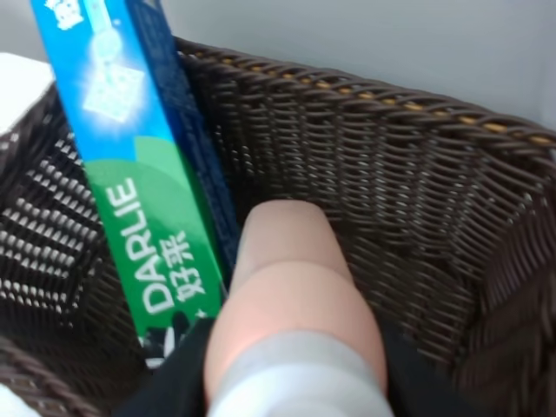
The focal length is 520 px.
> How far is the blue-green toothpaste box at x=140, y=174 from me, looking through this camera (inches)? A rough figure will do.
10
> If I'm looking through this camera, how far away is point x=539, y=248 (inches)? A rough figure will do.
8
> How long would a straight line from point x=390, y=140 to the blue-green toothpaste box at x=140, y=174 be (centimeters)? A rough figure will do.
12
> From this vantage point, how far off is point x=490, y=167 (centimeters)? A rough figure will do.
23
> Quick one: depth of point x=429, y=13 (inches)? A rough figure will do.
10
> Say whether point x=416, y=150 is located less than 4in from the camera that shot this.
No
